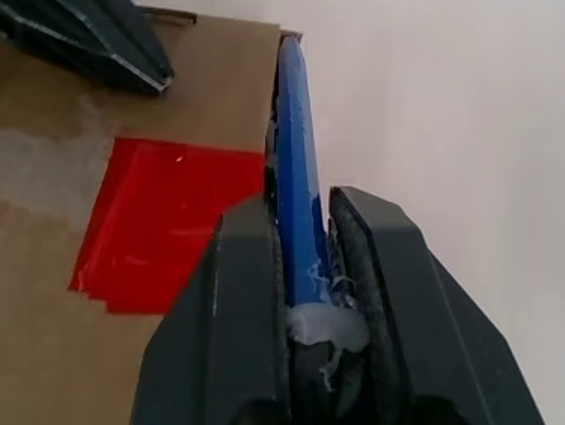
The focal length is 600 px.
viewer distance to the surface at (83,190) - 0.143 m
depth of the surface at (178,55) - 0.162 m
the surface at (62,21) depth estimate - 0.142 m
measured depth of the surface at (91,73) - 0.153 m
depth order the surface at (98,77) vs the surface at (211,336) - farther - The surface at (98,77)
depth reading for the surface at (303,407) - 0.065 m
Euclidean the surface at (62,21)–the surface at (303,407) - 0.118 m
